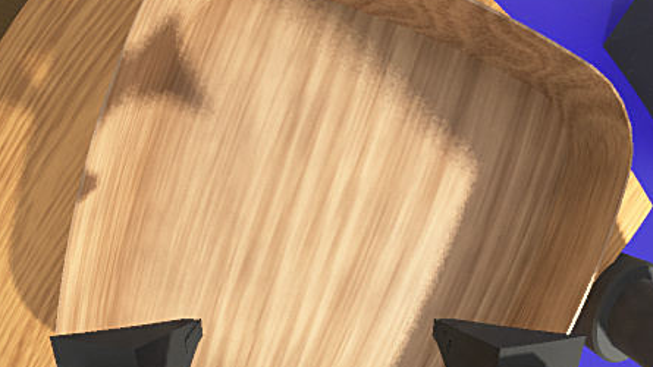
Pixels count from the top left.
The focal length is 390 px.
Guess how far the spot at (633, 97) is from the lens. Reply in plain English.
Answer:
The image puts the spot at (633, 97) at a depth of 108.0 centimetres.
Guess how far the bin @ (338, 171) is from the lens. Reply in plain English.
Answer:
The image puts the bin @ (338, 171) at a depth of 25.0 centimetres.
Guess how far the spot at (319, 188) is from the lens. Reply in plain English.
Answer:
The image puts the spot at (319, 188) at a depth of 25.1 centimetres.
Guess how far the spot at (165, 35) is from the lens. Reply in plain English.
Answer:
The image puts the spot at (165, 35) at a depth of 21.3 centimetres.
